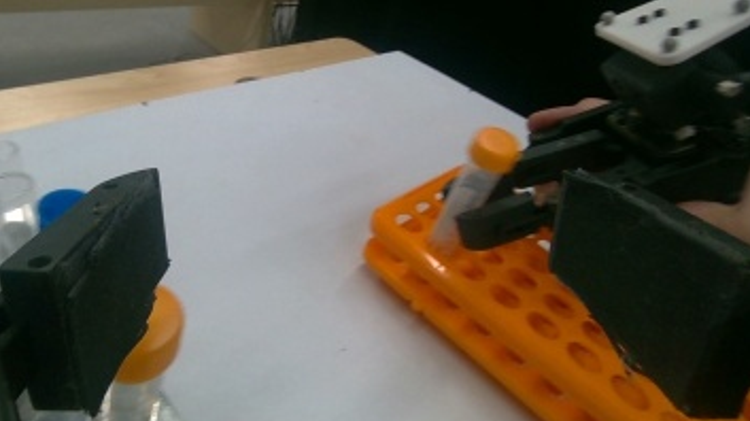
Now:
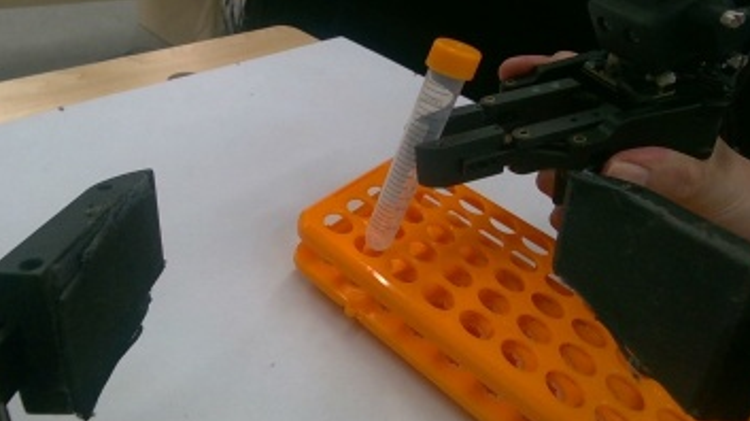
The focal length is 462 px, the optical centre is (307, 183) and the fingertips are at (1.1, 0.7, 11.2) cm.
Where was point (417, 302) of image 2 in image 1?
[485, 300]
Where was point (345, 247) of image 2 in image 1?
[415, 245]
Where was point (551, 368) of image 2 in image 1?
[615, 373]
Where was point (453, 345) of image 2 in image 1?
[519, 343]
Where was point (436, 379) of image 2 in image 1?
[499, 376]
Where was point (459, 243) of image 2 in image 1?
[524, 249]
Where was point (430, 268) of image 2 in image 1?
[496, 270]
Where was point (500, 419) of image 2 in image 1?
[561, 418]
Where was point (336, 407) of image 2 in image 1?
[403, 392]
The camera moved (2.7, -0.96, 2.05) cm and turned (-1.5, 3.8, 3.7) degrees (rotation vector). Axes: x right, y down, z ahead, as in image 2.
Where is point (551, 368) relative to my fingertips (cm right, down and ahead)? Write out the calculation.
In image 1: (615, 373)
Lens distortion: small
Without the rotation = (615, 373) rotated by (1.5, -3.8, -3.7) degrees = (580, 333)
Disparity in y = 333 - 368 = -35 px
Pixels from centre = 333 - 183 = 150 px
Depth = (focal length * move down - pixels from centre * move ahead) / disparity = (462 * (-0.96) - 150 * 2.05) / (-35) = (-443.52 - 307.5) / (-35) = -751.02 / (-35) = 21.5 cm
Right of the camera ≈ 11.5 cm
Down from the camera ≈ 8.7 cm
From the fingertips = (right, down, depth) - fingertips = (11.5, 8.7, 21.5) - (1.1, 0.7, 11.2) = (10.4, 8.0, 10.3) cm
Between the fingers? no
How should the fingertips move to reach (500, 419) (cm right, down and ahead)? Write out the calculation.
In image 1: (561, 418)
Lens distortion: small
Without the rotation = (561, 418) rotated by (1.5, -3.8, -3.7) degrees = (533, 380)
Disparity in y = 380 - 419 = -39 px
Pixels from centre = 380 - 183 = 197 px
Depth = (focal length * move down - pixels from centre * move ahead) / disparity = (462 * (-0.96) - 197 * 2.05) / (-39) = (-443.52 - 403.85) / (-39) = -847.37 / (-39) = 21.7 cm
Right of the camera ≈ 9.2 cm
Down from the camera ≈ 11.2 cm
From the fingertips = (right, down, depth) - fingertips = (9.2, 11.2, 21.7) - (1.1, 0.7, 11.2) = (8.1, 10.5, 10.5) cm
Between the fingers? no
